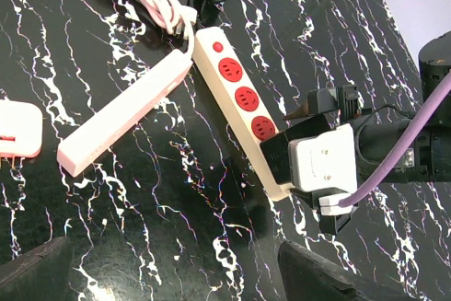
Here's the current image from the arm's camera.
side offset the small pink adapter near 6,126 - Left by 6.8 in
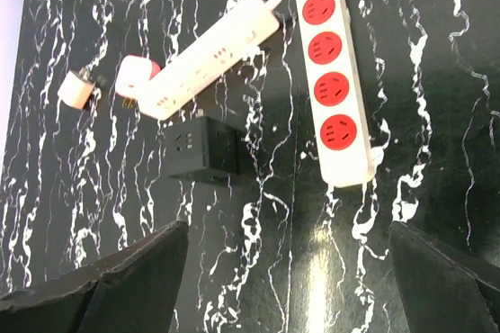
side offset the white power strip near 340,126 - Right by 2.0 in
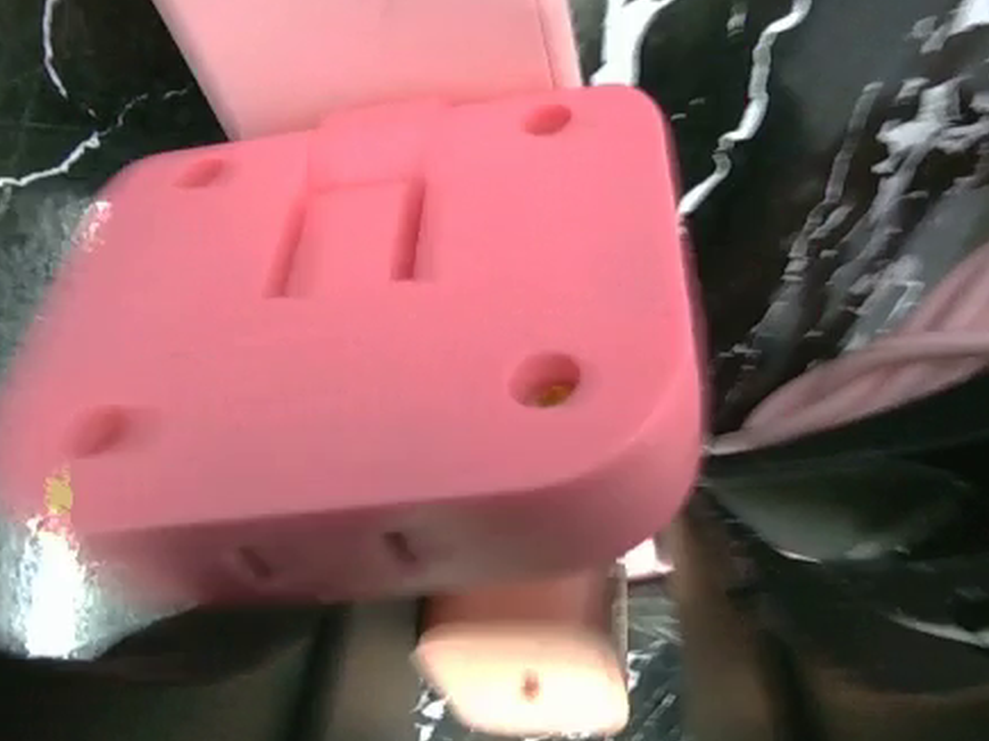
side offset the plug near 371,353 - Left by 0.6 in
